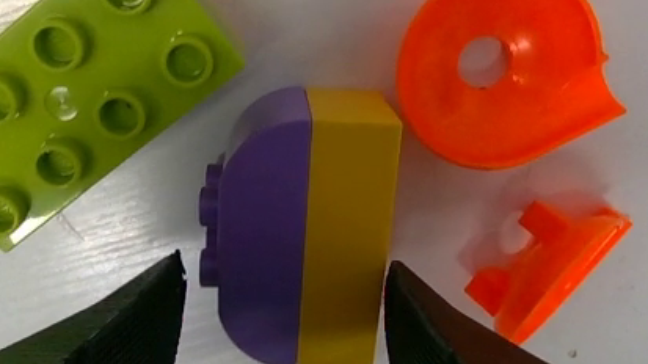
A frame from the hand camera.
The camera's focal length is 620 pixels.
**Question:** Interpolating halfway from the purple brick @ (253, 198) toward the lime-green brick @ (116, 54), is the new point to the right or left of where you started?
**Answer:** Left

**Question:** If the camera image were flipped horizontally, on which side of the lime-green brick @ (116, 54) would the yellow brick @ (355, 127) appear, left or right?
**Answer:** Left

**Question:** If the purple brick @ (253, 198) and the yellow brick @ (355, 127) were both pushed leftward across the camera's view, which of the yellow brick @ (355, 127) or the purple brick @ (253, 198) would be in the lead?
**Answer:** The purple brick

